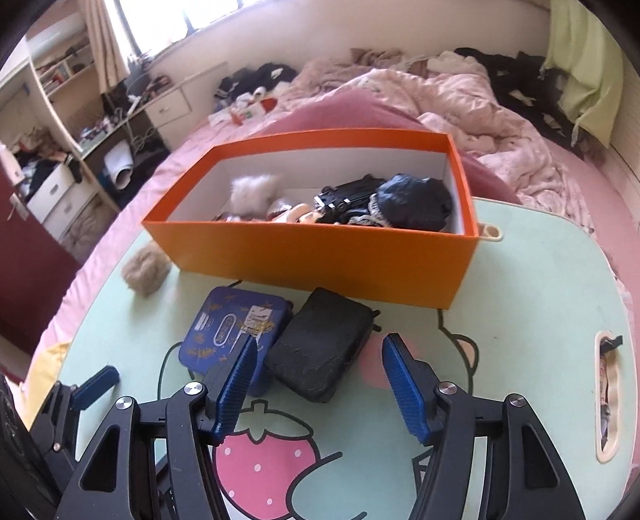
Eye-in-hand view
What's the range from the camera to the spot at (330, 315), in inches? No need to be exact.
5 inches
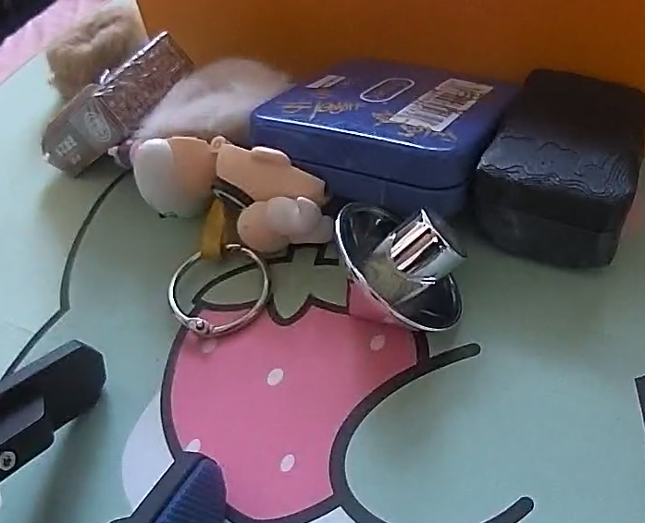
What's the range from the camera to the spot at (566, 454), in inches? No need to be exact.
4 inches
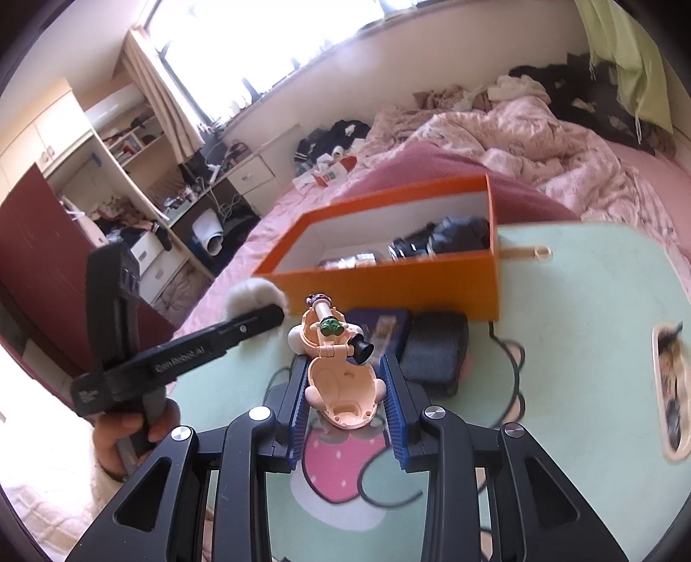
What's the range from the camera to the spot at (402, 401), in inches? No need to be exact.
3 inches
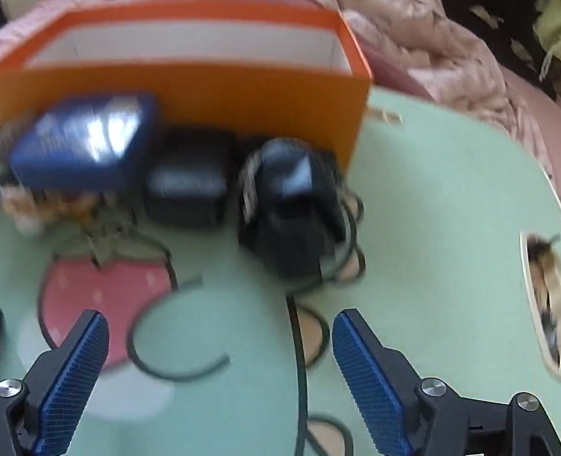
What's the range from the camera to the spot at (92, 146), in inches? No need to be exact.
6 inches
